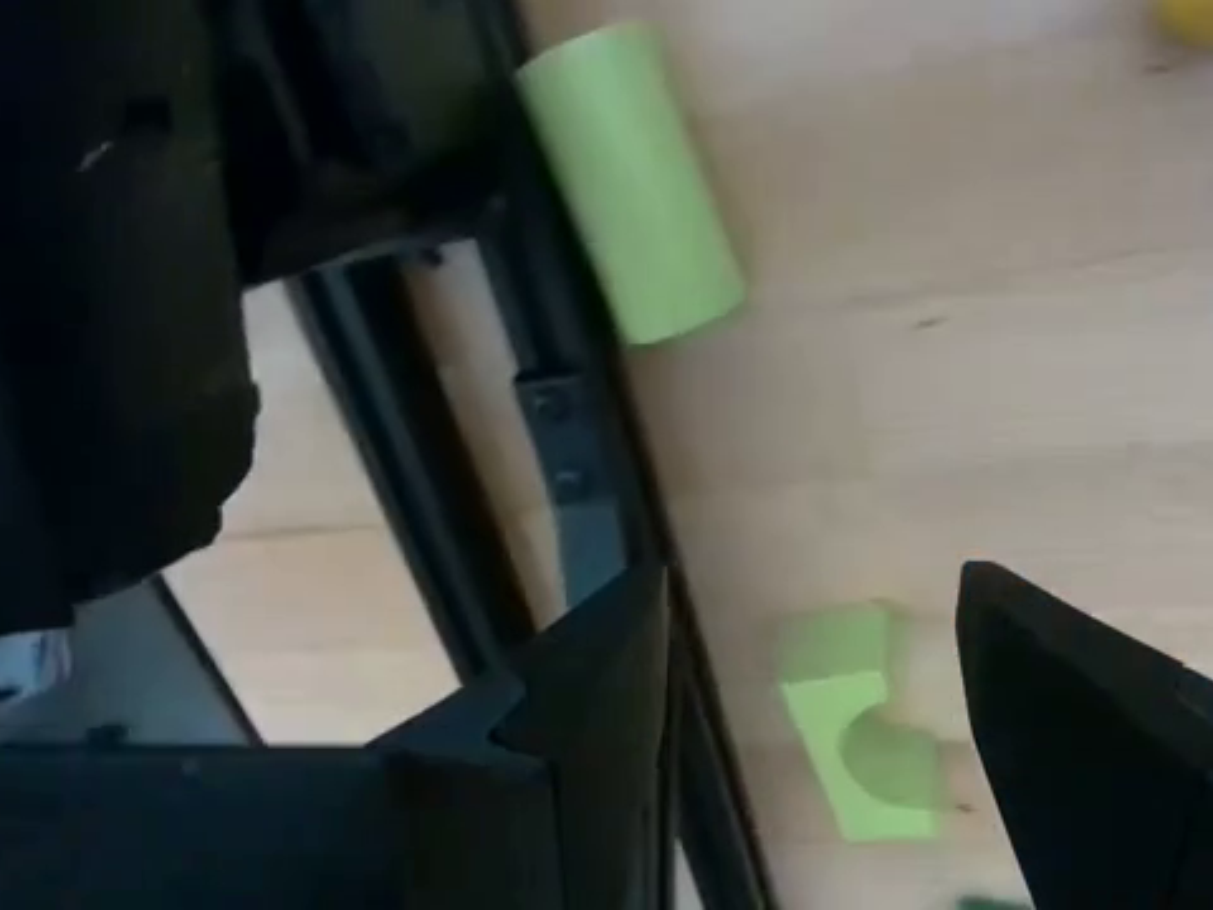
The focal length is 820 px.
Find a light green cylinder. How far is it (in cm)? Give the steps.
Location: (597, 97)
Edge pixels: (568, 208), (697, 162)
Size in the image = sqrt((697 - 568)^2 + (208 - 162)^2) = 137 px
True size: about 2.9 cm
Distance from the camera = focal length * true size / size in the image = 820 * 2.9 / 137 = 17.4 cm
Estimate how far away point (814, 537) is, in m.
0.228
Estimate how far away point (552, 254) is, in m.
0.181
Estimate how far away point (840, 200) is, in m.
0.184
